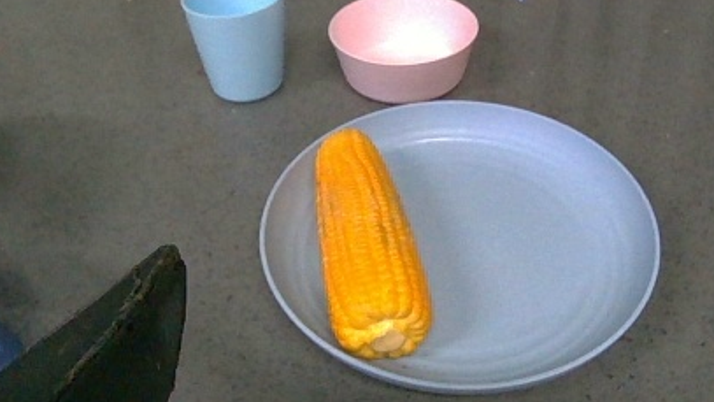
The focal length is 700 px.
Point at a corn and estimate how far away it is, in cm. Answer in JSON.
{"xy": [381, 311], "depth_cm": 32.9}
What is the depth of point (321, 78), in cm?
58.1
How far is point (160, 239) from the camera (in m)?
0.426
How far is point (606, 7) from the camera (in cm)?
68.7
